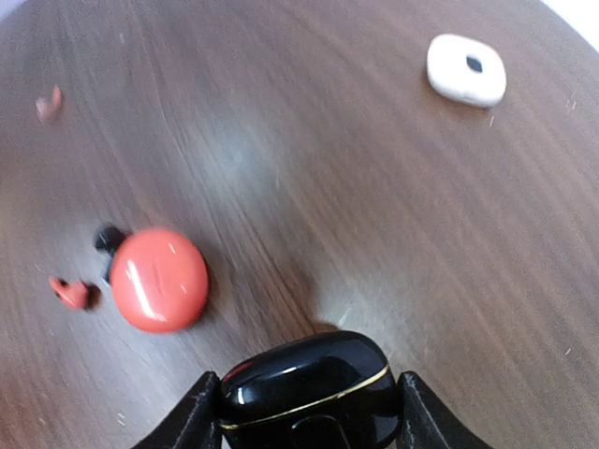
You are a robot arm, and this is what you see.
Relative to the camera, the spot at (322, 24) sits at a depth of 8 inches.
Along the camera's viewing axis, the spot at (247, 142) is 7 inches out.
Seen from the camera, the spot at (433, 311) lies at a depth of 6 inches.
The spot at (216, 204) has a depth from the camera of 6 inches.
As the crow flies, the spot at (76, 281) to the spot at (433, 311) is 8 inches.
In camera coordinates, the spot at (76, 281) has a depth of 6 inches.
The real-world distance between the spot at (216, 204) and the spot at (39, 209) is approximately 5 inches.
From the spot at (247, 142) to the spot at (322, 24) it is 4 inches.
